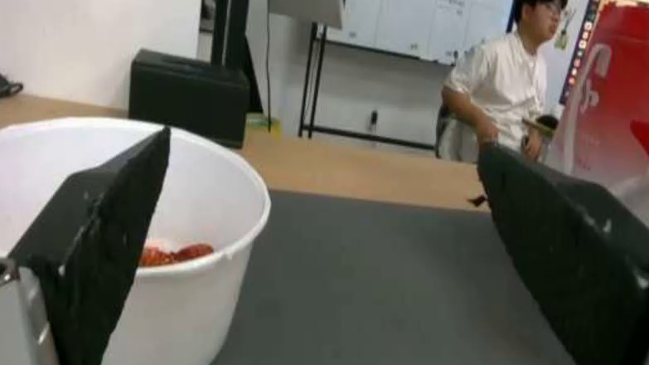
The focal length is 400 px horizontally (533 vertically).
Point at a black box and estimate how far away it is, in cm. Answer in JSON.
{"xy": [193, 95], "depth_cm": 70.3}
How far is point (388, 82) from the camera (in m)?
3.31
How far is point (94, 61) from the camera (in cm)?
77.4
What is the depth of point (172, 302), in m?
0.26
